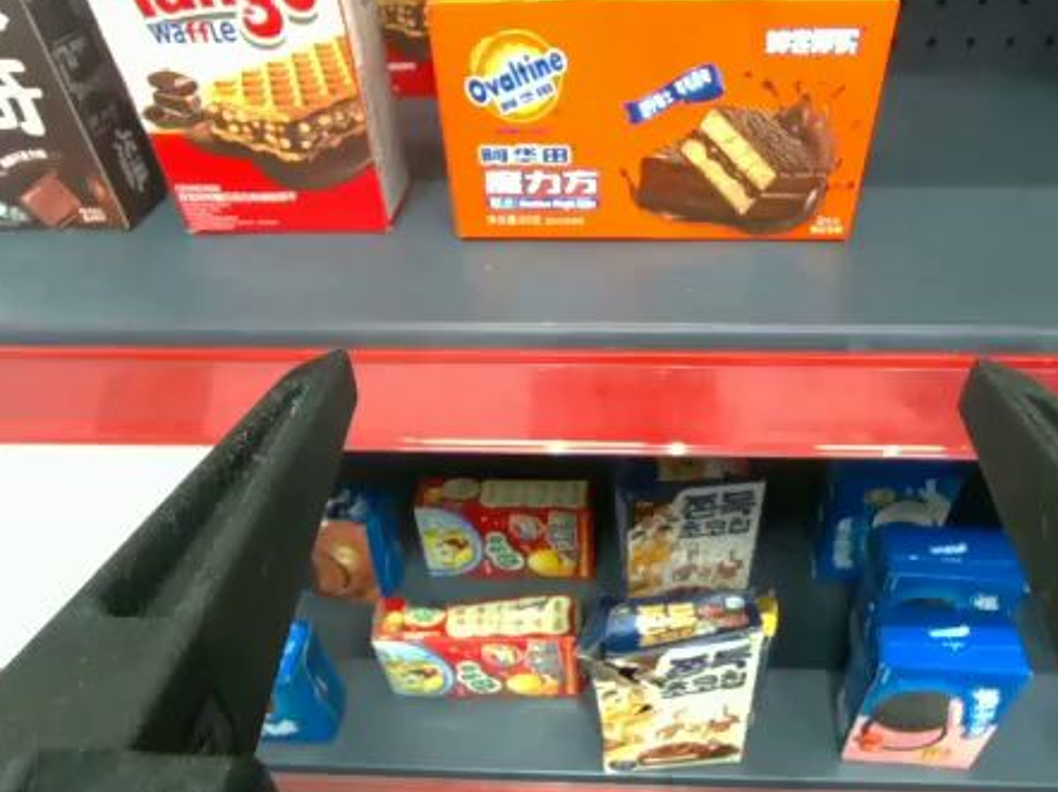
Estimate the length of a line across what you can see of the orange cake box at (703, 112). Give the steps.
True size ~ 17.0 cm
Endpoints: (441, 112), (874, 112)
Apparent size = 874 - 441 = 433 px
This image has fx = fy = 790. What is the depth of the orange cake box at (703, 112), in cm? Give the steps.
Distance from the camera = focal length * true size / apparent size = 790 * 17.0 / 433 = 31.0 cm
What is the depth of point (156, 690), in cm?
7.2
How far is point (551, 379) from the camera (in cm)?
29.3
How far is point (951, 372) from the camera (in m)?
0.292
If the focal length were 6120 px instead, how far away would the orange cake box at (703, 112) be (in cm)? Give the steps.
Distance from the camera = focal length * true size / apparent size = 6120 * 17.0 / 433 = 240.3 cm
